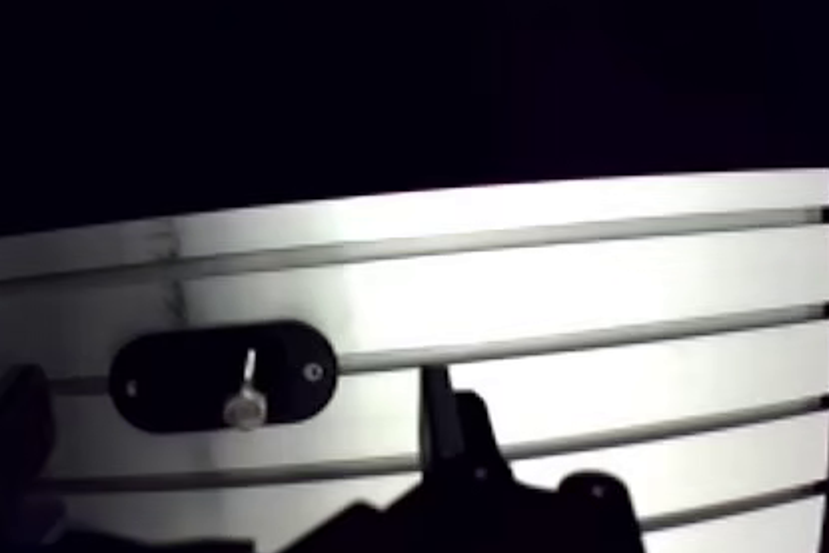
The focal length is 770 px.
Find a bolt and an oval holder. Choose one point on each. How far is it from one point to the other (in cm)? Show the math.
Bolt: at (246, 396), depth: about 29.3 cm
Oval holder: at (176, 382), depth: about 32.9 cm
Gap in the image plane: about 3.7 cm
Depth gap = 32.9 - 29.3 = 3.6 cm
Total distance = sqrt(gap in the image plane^2 + depth gap^2) = sqrt(3.7^2 + 3.6^2) = 5.2 cm
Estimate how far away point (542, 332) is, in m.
0.343
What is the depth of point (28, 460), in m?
0.155
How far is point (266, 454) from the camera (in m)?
0.346
